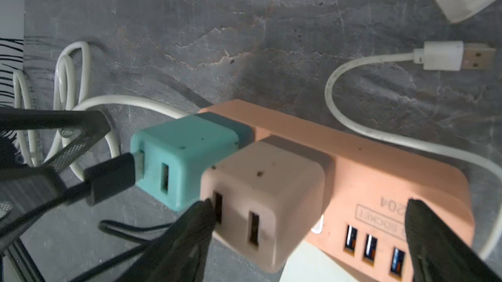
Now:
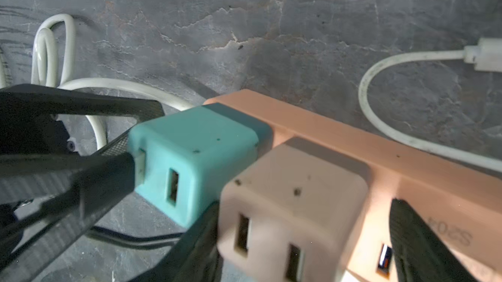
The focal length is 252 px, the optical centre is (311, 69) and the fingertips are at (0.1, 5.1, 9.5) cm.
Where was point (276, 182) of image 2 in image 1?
[244, 167]
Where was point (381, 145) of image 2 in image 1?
[347, 140]
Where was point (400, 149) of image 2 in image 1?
[363, 143]
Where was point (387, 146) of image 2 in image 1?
[352, 140]
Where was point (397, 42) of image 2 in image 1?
[361, 49]
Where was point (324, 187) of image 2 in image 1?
[283, 170]
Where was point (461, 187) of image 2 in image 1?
[407, 171]
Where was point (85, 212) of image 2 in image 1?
[95, 200]
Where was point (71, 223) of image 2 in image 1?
[87, 207]
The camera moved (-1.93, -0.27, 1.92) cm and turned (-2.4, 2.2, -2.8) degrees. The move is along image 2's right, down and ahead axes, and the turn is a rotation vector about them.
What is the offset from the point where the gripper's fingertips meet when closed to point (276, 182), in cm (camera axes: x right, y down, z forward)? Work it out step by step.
In image 1: (244, 167)
Lens distortion: small
With the camera's turn undone = (244, 167) rotated by (2.4, -2.2, 2.8) degrees = (230, 152)
Parallax in x = 230 − 276 = -46 px
Pixels from centre = 230 − 311 = -81 px
Depth = (focal length × move right − pixels from centre × move ahead) / parallax = (252 × (-1.93) − (-81) × 1.92) / (-46) = (-486.36 − (-155.52)) / (-46) = -330.84 / (-46) = 7.2 cm
Right of the camera ≈ -1.0 cm
Down from the camera ≈ 3.0 cm
Offset = (right, down, depth) − fingertips = (-1.0, 3.0, 7.2) − (0.1, 5.1, 9.5) = (-1.1, -2.1, -2.3) cm
Would the fingertips close on that exact spot? no
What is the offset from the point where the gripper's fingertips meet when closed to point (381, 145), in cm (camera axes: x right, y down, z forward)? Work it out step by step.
In image 1: (347, 140)
Lens distortion: small
With the camera's turn undone = (347, 140) rotated by (2.4, -2.2, 2.8) degrees = (334, 130)
Parallax in x = 334 − 381 = -47 px
Pixels from centre = 334 − 311 = 23 px
Depth = (focal length × move right − pixels from centre × move ahead) / parallax = (252 × (-1.93) − 23 × 1.92) / (-47) = (-486.36 − 44.16) / (-47) = -530.52 / (-47) = 11.3 cm
Right of the camera ≈ 3.2 cm
Down from the camera ≈ 3.2 cm
Offset = (right, down, depth) − fingertips = (3.2, 3.2, 11.3) − (0.1, 5.1, 9.5) = (3.1, -1.9, 1.8) cm
Would the fingertips close on that exact spot? no
